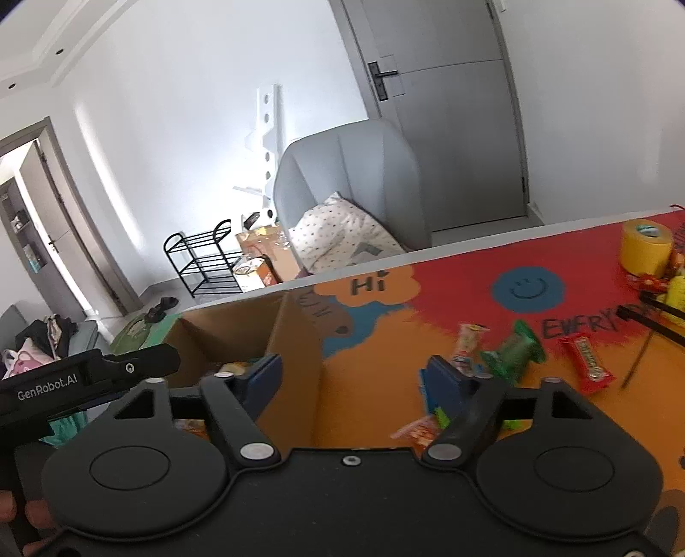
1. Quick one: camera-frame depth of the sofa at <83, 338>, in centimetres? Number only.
120
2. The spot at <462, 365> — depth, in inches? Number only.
10
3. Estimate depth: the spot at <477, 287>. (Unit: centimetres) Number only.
38
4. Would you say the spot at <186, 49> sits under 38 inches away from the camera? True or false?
false
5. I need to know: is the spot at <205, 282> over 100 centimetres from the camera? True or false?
true
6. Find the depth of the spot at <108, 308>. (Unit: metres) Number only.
2.51
